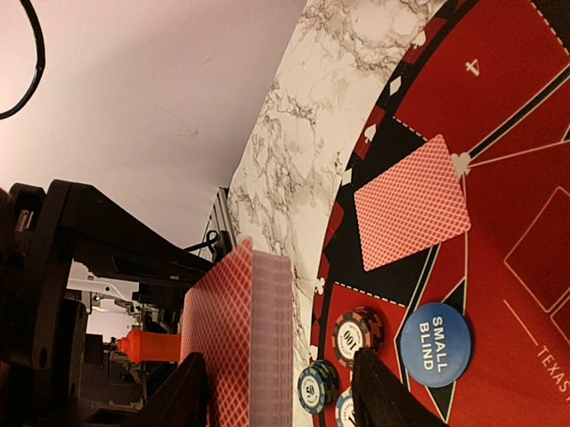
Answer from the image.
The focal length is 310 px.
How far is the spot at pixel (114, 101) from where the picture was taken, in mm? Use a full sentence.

The distance from the camera to the spot at pixel (114, 101) is 468 millimeters.

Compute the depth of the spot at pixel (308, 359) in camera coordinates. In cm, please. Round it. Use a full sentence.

From where the picture was taken, the spot at pixel (308, 359) is about 25 centimeters away.

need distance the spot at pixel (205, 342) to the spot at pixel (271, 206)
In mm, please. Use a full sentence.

The estimated distance from the spot at pixel (271, 206) to the spot at pixel (205, 342) is 283 millimeters.

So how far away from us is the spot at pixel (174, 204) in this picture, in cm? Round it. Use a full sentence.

Along the camera's viewing axis, the spot at pixel (174, 204) is 64 centimeters out.

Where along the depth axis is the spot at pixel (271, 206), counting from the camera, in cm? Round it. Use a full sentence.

The spot at pixel (271, 206) has a depth from the camera of 38 centimeters.

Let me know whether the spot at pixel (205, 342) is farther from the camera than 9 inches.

no

